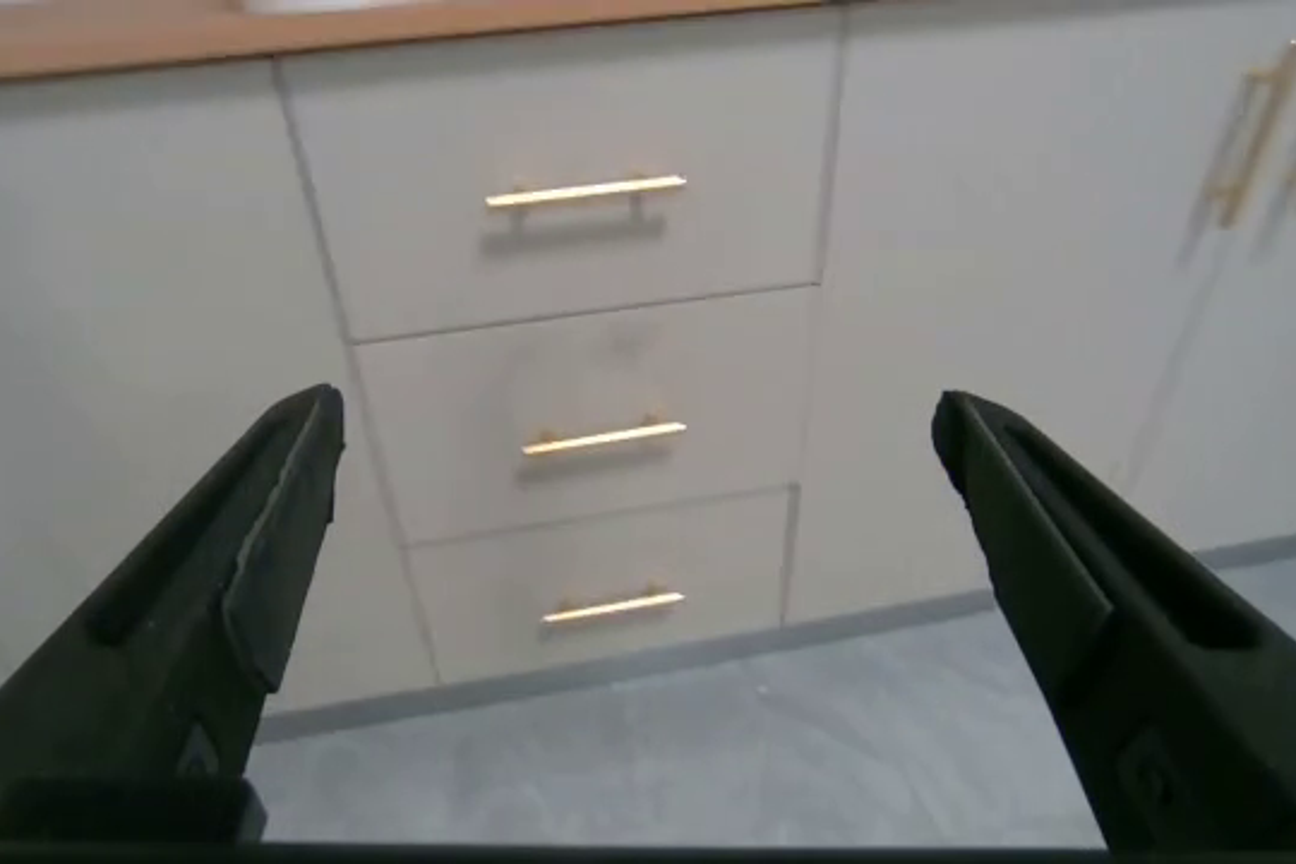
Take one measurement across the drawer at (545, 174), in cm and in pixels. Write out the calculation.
Physical size: about 37.6 cm
Opposite edges: (317, 200), (823, 144)
Size in pixels = sqrt((823 - 317)^2 + (200 - 144)^2) = 509 px
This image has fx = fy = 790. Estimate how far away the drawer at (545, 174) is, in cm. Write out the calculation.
Distance from the camera = focal length * physical size / size in pixels = 790 * 37.6 / 509 = 58.4 cm
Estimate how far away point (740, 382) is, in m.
0.703
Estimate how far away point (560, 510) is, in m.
0.751
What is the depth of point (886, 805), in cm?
83.8
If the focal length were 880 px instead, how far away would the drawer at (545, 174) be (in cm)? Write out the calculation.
Distance from the camera = focal length * physical size / size in pixels = 880 * 37.6 / 509 = 65.0 cm
